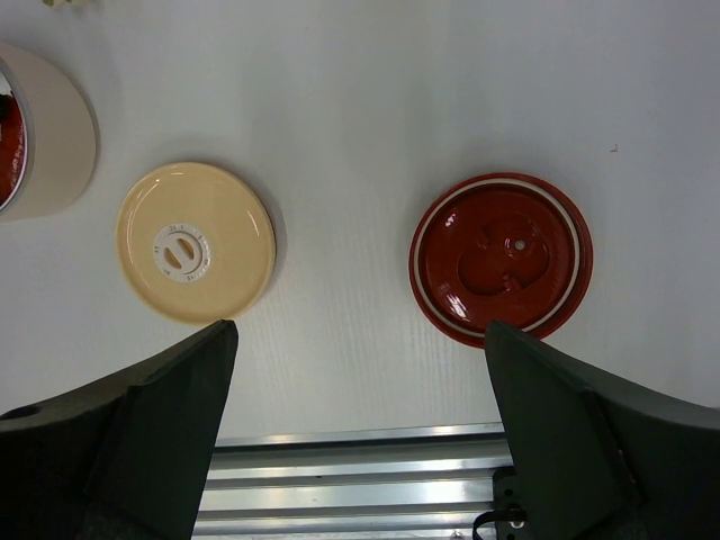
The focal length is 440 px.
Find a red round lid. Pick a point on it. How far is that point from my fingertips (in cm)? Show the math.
Where the fingertips would meet: at (359, 332), depth ≈ 14.9 cm
Red round lid: at (501, 250), depth ≈ 29.2 cm
Ahead = object depth − fingertip depth = 29.2 − 14.9 = 14.3 cm
Right of the fingertips ≈ 9.2 cm
Down from the fingertips ≈ -3.6 cm
Distance = √(ahead² + right² + down²) = √(14.3² + 9.2² + (-3.6)²) = 17.4 cm
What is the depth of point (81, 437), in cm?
6.9
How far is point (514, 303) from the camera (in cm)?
29.6
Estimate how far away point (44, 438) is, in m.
0.061
